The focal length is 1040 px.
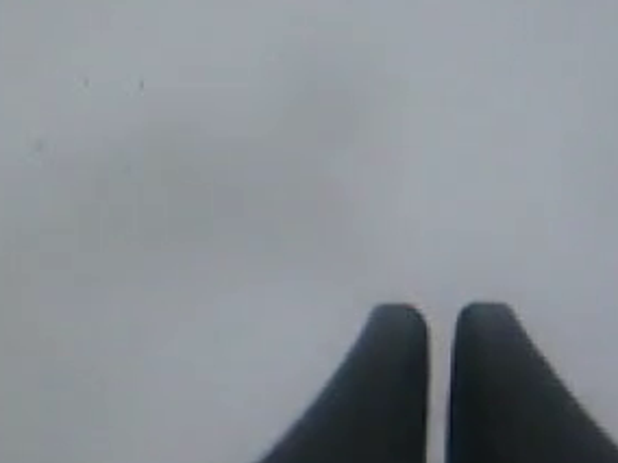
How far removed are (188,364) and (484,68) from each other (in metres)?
0.291

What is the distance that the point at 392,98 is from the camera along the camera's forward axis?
728 mm

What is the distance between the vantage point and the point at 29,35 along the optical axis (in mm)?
647

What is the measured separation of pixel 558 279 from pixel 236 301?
0.799ft

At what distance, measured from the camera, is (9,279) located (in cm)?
69.0

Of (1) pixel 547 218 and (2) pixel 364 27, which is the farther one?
(1) pixel 547 218

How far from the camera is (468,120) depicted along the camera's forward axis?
0.745m

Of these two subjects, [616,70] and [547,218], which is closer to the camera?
[616,70]

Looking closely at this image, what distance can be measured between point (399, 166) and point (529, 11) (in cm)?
14.5

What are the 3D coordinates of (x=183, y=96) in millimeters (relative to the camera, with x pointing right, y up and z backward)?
(-80, 87, -686)

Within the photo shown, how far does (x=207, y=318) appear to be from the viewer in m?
0.739

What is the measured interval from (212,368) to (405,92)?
23.4 centimetres

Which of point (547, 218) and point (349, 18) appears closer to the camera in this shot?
point (349, 18)

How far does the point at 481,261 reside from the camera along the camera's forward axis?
78.2 cm

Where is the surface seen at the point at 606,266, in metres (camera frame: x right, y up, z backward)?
(0.225, -0.028, -0.782)

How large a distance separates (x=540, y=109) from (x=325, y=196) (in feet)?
0.558

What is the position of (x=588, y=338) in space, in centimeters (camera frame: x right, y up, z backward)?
(21.5, -8.3, -80.0)

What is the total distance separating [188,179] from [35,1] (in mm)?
146

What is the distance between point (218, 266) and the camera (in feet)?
2.394

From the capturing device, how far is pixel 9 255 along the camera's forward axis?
0.686m

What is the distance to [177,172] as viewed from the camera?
0.700 metres
